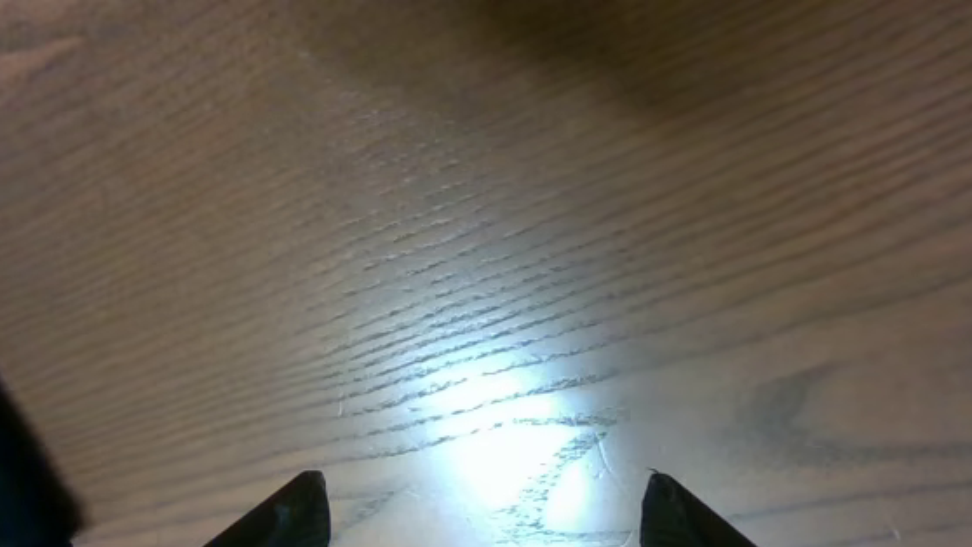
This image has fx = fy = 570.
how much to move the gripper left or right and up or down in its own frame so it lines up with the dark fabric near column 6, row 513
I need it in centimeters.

It's 19.0 cm left and 9.4 cm down.

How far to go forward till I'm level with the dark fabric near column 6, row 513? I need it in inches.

3.7 in along the approach axis.

